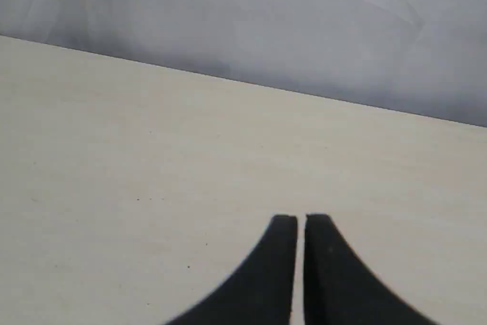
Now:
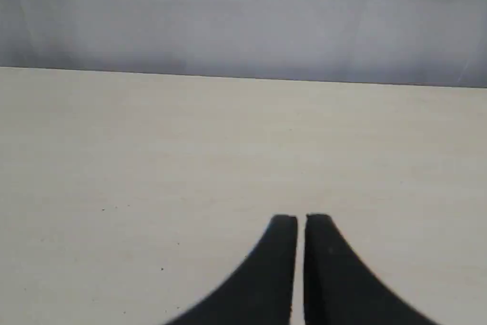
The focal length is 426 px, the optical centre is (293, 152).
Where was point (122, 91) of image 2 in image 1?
[167, 86]
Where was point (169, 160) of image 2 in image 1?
[205, 160]
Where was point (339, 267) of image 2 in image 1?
on the gripper
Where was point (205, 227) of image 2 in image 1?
[233, 231]
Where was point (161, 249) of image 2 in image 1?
[189, 246]
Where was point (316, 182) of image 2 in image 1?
[346, 204]
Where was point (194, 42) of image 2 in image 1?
[242, 49]
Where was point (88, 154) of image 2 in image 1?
[129, 142]
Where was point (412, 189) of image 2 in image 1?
[442, 226]
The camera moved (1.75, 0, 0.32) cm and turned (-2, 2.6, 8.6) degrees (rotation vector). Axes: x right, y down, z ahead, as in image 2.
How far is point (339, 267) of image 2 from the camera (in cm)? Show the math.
In image 1: it moves with the camera, so can't triangulate
Depth ≈ 8.6 cm
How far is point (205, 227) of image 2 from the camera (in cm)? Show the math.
In image 1: (233, 231)
Lens distortion: small
Corrected for the turn = (233, 231) rotated by (2, -2.6, -8.6) degrees = (225, 226)
Shift in x = 225 − 205 = 20 px
Pixels from centre = 225 − 293 = -68 px
Depth = (focal length × move right − pixels from centre × move ahead) ÷ shift = (426 × 1.75 − (-68) × 0.32) ÷ 20 = (745.5 − (-21.76)) ÷ 20 = 767.26 ÷ 20 = 38.4 cm
